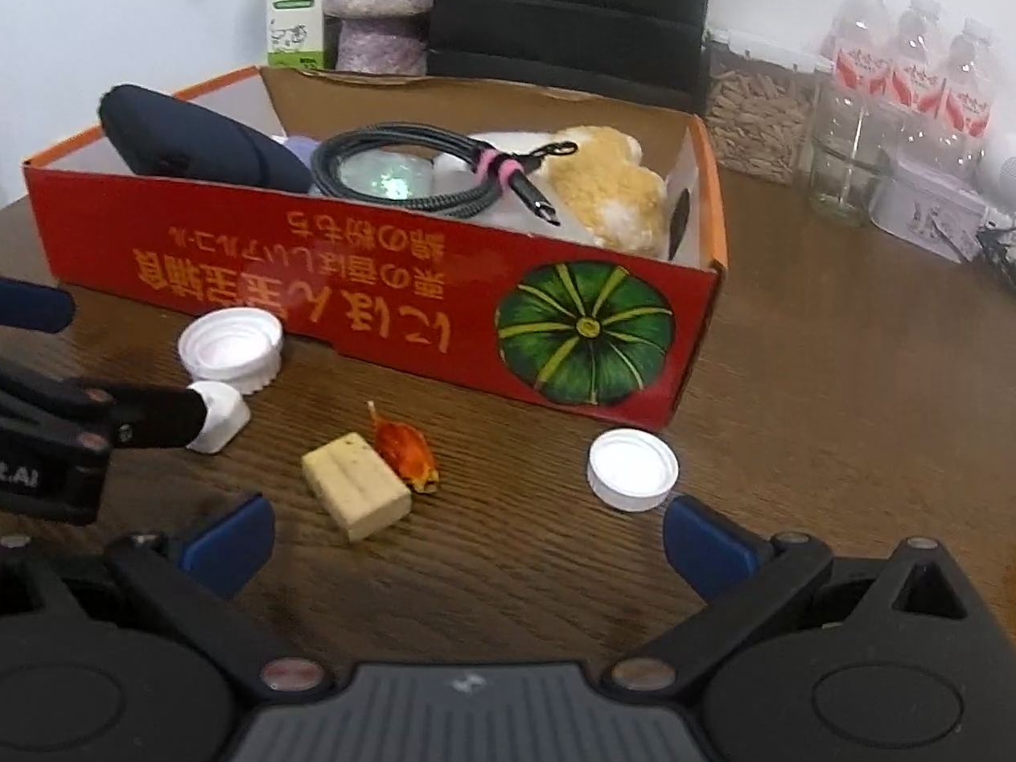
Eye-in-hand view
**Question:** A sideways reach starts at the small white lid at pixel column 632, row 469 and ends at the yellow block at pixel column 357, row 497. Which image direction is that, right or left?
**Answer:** Left

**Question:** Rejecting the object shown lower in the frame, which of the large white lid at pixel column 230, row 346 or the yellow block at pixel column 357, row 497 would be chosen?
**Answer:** The large white lid

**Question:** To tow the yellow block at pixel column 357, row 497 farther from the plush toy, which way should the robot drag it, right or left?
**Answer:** Left

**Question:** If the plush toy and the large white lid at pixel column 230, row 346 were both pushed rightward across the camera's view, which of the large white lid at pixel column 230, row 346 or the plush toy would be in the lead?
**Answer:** The plush toy

